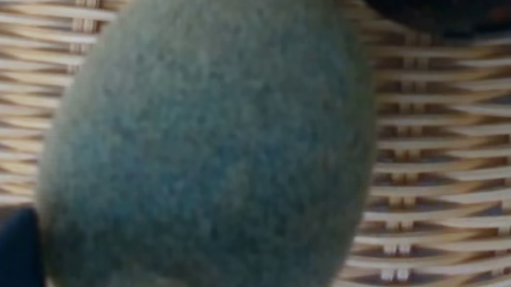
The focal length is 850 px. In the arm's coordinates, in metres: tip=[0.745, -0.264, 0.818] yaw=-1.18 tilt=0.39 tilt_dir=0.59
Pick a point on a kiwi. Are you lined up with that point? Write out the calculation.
Kiwi: pixel (212, 140)
Spot straight below the gripper: (340, 237)
Error right in the picture ≈ -0.018 m
Error up in the picture ≈ 0.015 m
Picture right, in the arm's axes = (cos(yaw), sin(yaw)) = (cos(-1.18), sin(-1.18)) = (0.381, -0.925)
Picture up, in the arm's axes = (-sin(yaw), cos(yaw)) = (0.925, 0.381)
Move = error right × picture right + error up × picture up = -0.018 × (0.381, -0.925) + 0.015 × (0.925, 0.381) = (0.007, 0.022) m
Target = tip + move = (0.745, -0.264) + (0.007, 0.022) = (0.752, -0.242) m
Distance to move = √(0.007² + 0.022²) = 0.023 m
Lined up (within 0.02 m)? 0.023 ≥ 0.02, so no
